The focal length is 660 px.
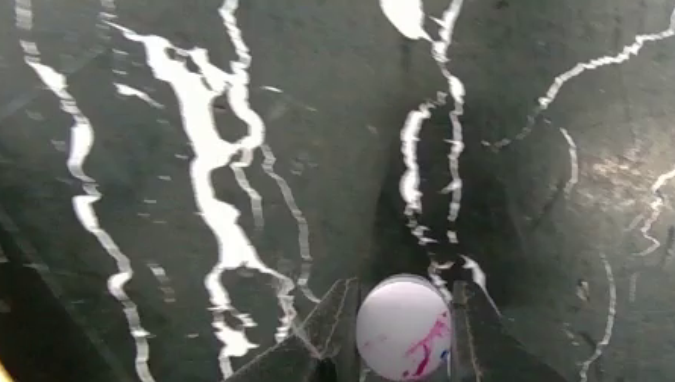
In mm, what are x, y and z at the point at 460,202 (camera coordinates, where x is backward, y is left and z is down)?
(-163, -31, 3)

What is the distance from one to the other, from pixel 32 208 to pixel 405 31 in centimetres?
11.6

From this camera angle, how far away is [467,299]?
0.171 metres

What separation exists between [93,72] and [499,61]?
10.1 centimetres

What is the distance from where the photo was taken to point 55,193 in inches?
7.56

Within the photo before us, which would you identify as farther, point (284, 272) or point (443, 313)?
point (284, 272)

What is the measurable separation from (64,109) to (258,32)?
0.057 meters

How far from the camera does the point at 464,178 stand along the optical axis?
0.526 ft

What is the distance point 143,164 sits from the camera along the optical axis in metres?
0.182

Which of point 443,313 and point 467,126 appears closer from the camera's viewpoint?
point 443,313

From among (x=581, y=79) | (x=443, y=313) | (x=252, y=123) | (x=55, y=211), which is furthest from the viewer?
(x=55, y=211)

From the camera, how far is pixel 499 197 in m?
0.159

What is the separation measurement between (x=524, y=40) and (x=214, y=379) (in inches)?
5.20

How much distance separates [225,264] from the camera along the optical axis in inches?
7.34

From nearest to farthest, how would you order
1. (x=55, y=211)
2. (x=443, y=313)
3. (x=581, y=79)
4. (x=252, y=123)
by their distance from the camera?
(x=443, y=313)
(x=581, y=79)
(x=252, y=123)
(x=55, y=211)

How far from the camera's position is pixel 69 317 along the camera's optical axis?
0.677 feet

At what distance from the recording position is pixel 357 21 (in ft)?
0.509

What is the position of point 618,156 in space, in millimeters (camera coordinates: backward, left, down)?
(-149, -67, -8)

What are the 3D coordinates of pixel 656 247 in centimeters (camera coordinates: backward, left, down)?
(-15.3, -7.9, 1.4)

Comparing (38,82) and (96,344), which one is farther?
(96,344)

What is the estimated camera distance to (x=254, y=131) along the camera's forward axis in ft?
0.561

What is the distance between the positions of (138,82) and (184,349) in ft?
0.256

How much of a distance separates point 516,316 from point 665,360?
0.042 m
